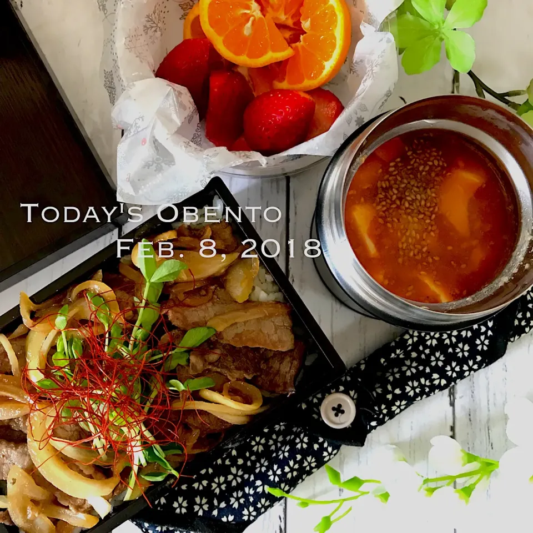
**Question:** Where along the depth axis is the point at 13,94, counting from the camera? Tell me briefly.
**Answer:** 0.383 meters, roughly.

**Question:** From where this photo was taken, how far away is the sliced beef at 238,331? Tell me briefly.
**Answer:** Depth: 0.360 meters.

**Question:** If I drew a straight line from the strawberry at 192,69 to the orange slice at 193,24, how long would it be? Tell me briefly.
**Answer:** Straight line: 0.026 meters.

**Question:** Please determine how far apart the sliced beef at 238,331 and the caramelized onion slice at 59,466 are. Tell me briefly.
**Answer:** About 0.090 meters.

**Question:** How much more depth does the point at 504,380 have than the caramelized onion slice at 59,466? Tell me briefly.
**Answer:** 0.052 meters more distance.

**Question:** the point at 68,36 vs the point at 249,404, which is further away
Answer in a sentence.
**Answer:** The point at 68,36 is further away.

